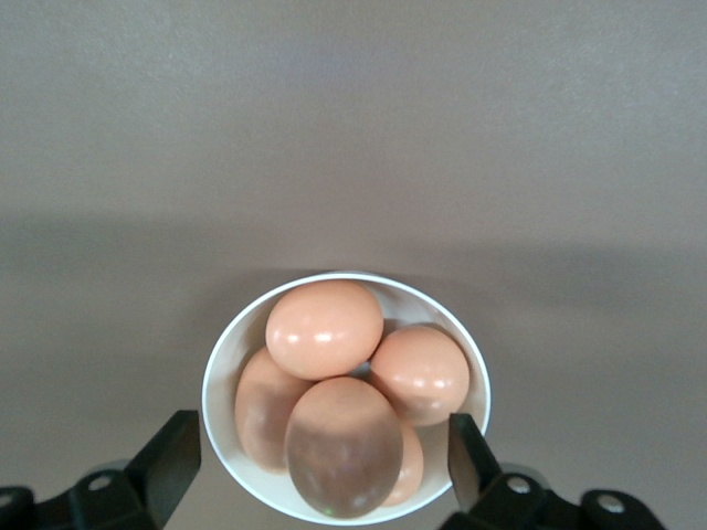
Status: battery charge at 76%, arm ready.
Does the top egg at [341, 445] lie closer than 3.5 cm to the tips of the claw? Write 1 for yes and 0 for no.
=> 1
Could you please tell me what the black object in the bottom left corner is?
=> A gripper finger.
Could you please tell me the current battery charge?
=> 76%
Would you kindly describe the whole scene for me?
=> A round white bowl holding several brown eggs sits on a smooth grey surface. Two black gripper fingers reach in from the lower corners, and soft shadows fall across the otherwise empty background.
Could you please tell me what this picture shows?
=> It shows a white bowl of brown eggs on a plain grey surface, with the dark fingers of a gripper on either side.
